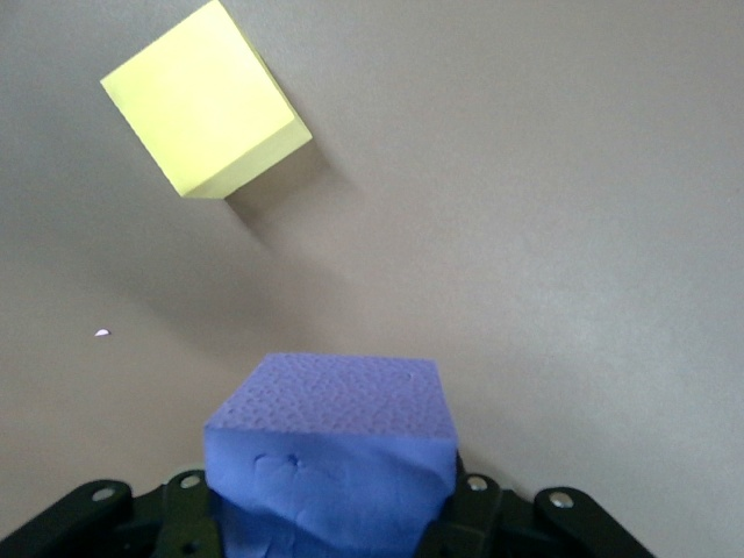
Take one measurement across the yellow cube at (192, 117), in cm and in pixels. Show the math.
True span ≈ 6.2 cm
Endpoints: (148, 149), (265, 66)
Apparent span = sqrt((265 - 148)^2 + (149 - 66)^2) = 143 px
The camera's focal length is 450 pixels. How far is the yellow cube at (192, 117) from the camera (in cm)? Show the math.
Depth = focal length * true span / apparent span = 450 * 6.2 / 143 = 19.5 cm
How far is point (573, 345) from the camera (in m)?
0.278
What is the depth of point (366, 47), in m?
0.245
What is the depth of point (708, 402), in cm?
28.7
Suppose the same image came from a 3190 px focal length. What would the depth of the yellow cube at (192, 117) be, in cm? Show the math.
Depth = focal length * true span / apparent span = 3190 * 6.2 / 143 = 138.3 cm
